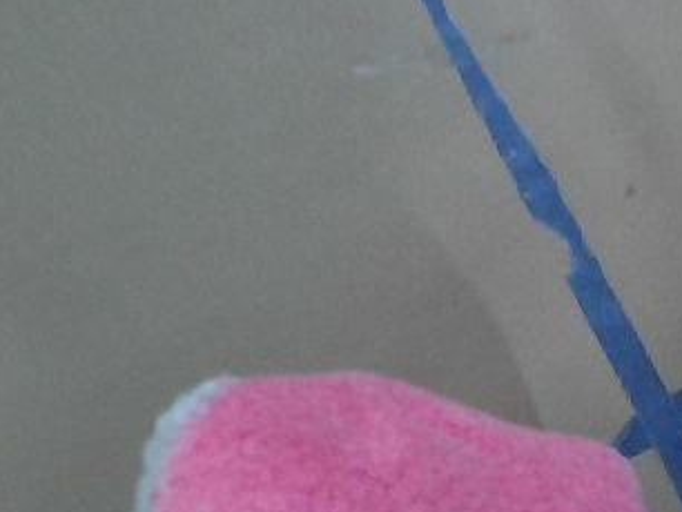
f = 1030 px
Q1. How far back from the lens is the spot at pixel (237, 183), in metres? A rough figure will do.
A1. Around 0.35 metres.

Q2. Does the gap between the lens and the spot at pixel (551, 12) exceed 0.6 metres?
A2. No.

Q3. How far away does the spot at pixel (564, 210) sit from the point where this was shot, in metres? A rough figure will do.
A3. The spot at pixel (564, 210) sits about 0.33 metres away.

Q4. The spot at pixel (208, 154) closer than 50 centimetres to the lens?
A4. Yes.

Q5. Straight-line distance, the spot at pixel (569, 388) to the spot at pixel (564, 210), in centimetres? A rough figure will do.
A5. Around 6 centimetres.

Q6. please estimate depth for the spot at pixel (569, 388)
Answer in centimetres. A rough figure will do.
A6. I'd estimate 33 centimetres.

